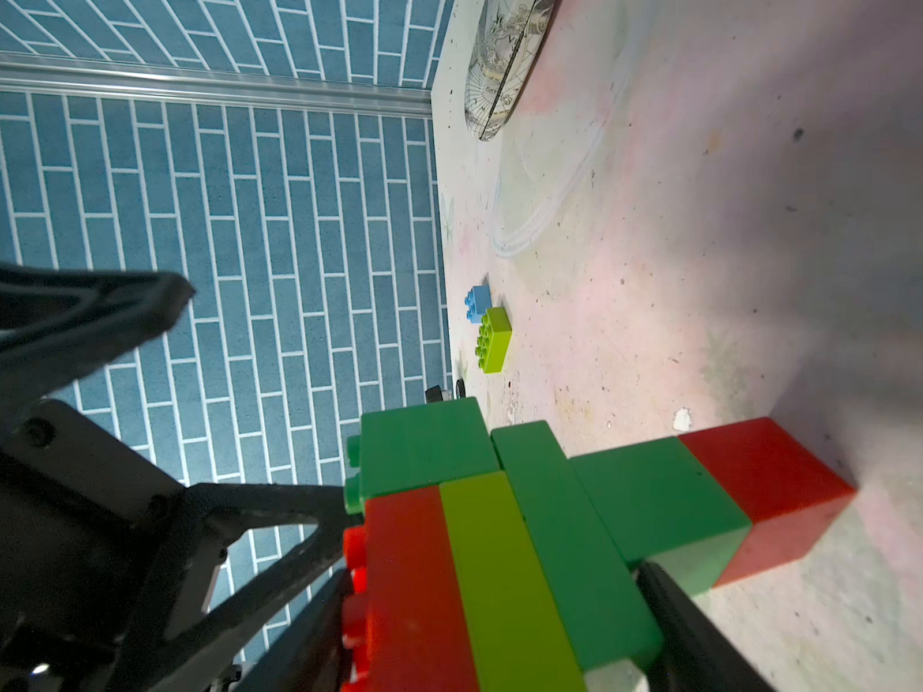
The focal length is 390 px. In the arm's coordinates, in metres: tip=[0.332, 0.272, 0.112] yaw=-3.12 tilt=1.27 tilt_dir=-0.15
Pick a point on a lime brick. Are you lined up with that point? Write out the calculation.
Lime brick: pixel (494, 341)
Spot straight below the gripper: (803, 499)
Error right in the picture ≈ -0.276 m
Error up in the picture ≈ -0.021 m (measured parallel to the ground, though from here the point appears above the landing spot)
Picture right, in the arm's axes = (cos(yaw), sin(yaw)) = (cos(-3.12), sin(-3.12)) = (-1.000, -0.022)
Picture up, in the arm's axes = (-sin(yaw), cos(yaw)) = (0.022, -1.000)
Move = error right * picture right + error up * picture up = -0.276 * (-1.000, -0.022) + (-0.021) * (0.022, -1.000) = (0.276, 0.027) m
Target = tip + move = (0.332, 0.272) + (0.276, 0.027) = (0.608, 0.299) m
Length of the move = sqrt(0.276^2 + 0.027^2) = 0.277 m
Lined up (within 0.02 m)? 0.277 >= 0.02, so no
